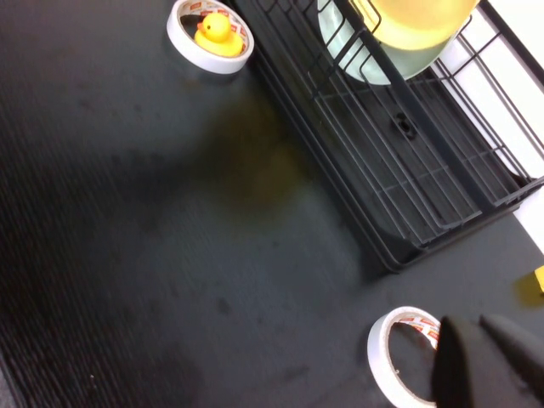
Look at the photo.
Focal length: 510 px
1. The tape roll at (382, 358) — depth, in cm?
Around 43.5 centimeters
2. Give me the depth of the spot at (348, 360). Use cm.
Around 43.6 centimeters
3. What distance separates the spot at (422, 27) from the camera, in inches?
Around 21.9 inches
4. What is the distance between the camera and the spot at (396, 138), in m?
Around 0.616 meters
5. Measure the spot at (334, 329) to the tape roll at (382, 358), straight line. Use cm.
Around 4.6 centimeters
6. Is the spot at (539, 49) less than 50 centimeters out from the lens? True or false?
False
